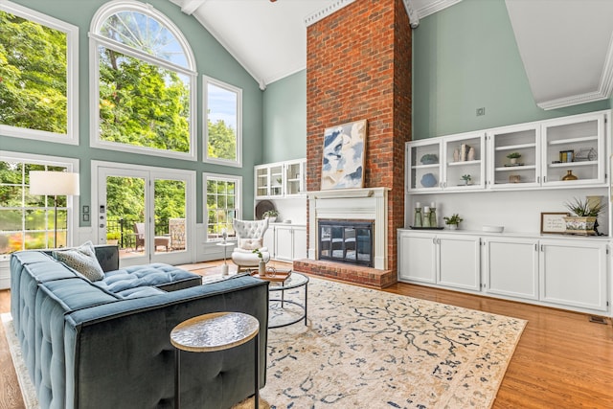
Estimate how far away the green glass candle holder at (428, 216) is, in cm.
485.5
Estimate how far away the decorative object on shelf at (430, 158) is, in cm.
487.5
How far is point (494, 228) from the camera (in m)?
4.213
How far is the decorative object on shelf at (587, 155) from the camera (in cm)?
380.1
